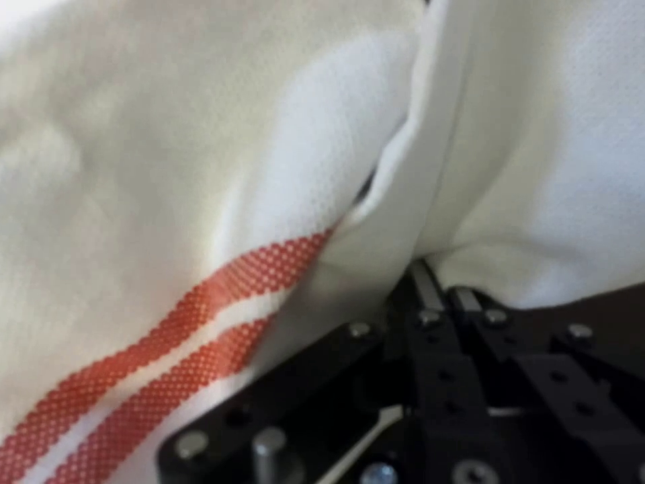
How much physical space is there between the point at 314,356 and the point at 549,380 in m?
0.049

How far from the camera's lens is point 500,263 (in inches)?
5.80

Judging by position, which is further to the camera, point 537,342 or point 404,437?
point 537,342

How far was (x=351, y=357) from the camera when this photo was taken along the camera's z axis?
113mm

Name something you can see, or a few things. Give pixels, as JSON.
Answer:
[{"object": "towel", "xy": [125, 202]}]

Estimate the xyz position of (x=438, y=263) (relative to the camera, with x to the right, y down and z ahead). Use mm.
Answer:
(36, 7, 153)

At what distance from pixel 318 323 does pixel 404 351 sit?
0.039 m

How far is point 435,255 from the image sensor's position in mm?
153

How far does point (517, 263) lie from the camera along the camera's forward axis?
5.77 inches

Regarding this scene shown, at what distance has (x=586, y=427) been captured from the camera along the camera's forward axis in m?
0.082

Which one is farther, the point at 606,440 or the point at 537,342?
the point at 537,342

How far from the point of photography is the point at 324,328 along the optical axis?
149 millimetres

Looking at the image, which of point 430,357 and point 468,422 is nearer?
point 468,422

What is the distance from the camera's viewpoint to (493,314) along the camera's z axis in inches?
5.08

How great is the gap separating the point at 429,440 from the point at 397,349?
1.66 inches

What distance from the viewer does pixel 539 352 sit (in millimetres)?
111

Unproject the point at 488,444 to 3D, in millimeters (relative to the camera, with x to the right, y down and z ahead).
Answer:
(26, 32, 77)

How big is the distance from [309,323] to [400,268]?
31 mm
